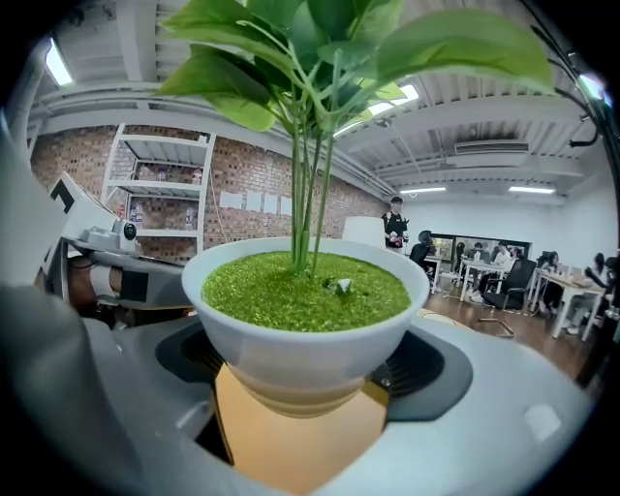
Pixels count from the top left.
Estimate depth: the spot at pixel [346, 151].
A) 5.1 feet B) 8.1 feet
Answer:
B) 8.1 feet
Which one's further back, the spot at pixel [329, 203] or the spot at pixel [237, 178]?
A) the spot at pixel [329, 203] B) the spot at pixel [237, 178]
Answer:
A) the spot at pixel [329, 203]
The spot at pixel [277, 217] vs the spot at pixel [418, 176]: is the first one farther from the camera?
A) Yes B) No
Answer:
B) No
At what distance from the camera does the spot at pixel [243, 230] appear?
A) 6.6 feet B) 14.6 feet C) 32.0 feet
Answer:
A) 6.6 feet
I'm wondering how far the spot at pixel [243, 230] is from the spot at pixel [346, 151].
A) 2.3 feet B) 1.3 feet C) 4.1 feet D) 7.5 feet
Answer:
D) 7.5 feet
